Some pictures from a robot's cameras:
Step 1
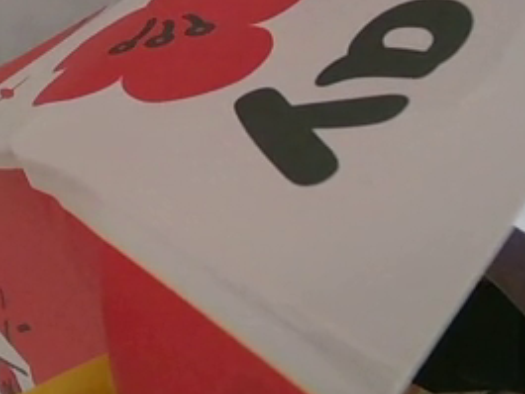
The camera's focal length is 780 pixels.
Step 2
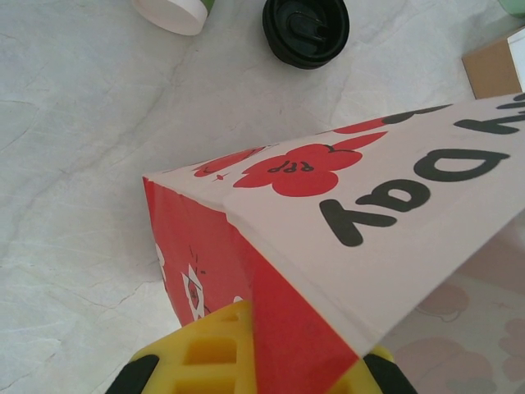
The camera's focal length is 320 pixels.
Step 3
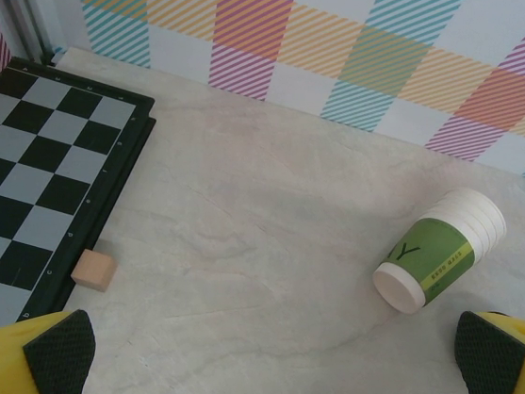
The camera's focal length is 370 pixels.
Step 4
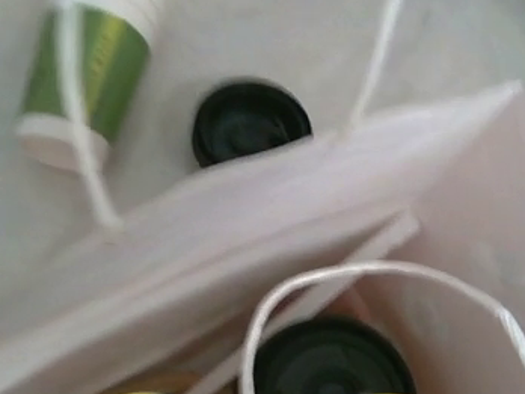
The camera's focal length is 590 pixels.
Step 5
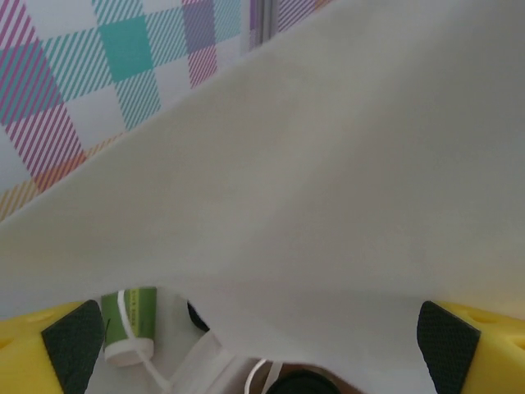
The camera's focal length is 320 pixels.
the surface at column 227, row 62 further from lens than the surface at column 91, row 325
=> Yes
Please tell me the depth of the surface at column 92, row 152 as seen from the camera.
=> Looks like 55.4 centimetres.
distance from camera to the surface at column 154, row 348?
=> 46.6 centimetres.
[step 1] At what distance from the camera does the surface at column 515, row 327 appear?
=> Roughly 17.1 centimetres.
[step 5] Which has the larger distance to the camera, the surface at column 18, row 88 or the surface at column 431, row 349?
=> Farther: the surface at column 18, row 88
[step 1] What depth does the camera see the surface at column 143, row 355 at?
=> Roughly 6.8 centimetres.
